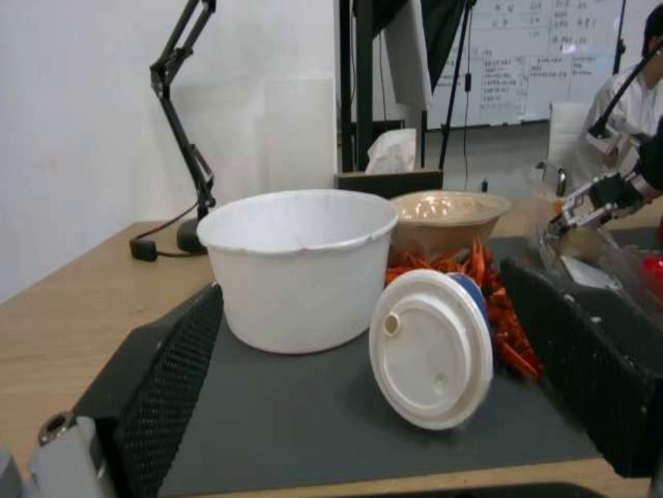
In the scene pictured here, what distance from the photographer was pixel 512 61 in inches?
96.32

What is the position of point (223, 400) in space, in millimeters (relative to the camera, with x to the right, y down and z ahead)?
(-92, 93, 286)

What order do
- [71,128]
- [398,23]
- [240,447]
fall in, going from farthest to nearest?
[398,23] → [71,128] → [240,447]

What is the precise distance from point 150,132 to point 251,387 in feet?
2.164

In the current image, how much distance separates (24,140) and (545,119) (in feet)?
9.881

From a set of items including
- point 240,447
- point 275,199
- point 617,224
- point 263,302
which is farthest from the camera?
point 617,224

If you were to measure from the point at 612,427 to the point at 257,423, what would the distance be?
0.764ft

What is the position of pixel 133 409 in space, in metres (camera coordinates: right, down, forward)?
(-0.042, 0.025, 0.071)

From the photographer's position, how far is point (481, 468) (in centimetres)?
21.7

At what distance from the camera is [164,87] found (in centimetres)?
66.3

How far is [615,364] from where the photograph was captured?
7.5 centimetres

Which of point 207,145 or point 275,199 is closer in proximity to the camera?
point 275,199

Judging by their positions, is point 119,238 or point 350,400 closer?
point 350,400

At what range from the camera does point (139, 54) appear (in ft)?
2.406

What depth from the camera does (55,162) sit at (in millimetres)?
777

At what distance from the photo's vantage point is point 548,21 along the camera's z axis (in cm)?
238.1

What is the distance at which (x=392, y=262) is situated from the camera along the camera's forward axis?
47.5 centimetres

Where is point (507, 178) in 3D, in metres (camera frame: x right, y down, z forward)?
(1.486, -0.481, 2.827)

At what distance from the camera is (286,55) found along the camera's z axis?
2.442 feet

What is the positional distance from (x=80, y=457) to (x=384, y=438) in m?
0.212

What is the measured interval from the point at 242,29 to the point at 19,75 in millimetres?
498

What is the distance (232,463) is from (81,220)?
31.76 inches
